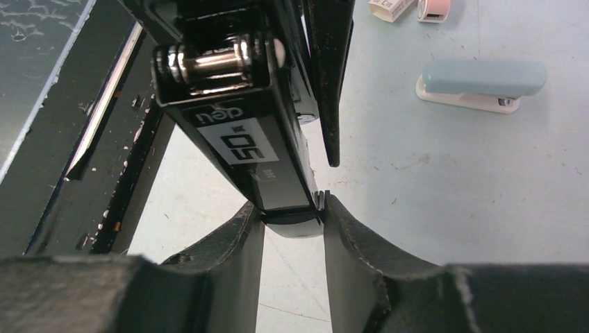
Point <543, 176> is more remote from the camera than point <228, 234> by 20.6 centimetres.
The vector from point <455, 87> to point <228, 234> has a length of 28.1 centimetres.
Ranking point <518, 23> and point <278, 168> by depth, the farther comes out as point <518, 23>.
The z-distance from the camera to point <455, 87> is 29.0 centimetres.
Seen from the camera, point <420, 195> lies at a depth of 29.7 centimetres.
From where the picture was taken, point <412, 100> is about 32.5 centimetres away.
